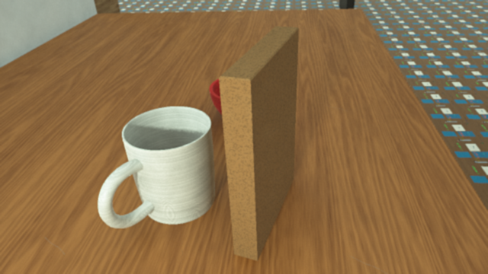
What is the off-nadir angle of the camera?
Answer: 58°
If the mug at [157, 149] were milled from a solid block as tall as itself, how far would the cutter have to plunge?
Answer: 72 mm
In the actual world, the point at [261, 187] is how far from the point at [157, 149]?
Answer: 133 mm
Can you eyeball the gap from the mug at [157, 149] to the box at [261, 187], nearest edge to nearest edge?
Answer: 37 mm
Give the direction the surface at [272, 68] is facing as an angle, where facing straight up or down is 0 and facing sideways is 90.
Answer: 90°
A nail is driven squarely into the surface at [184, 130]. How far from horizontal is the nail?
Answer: 1°
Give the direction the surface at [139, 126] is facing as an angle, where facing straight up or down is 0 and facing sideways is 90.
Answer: 90°
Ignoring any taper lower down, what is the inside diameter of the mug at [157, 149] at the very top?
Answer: 69 mm
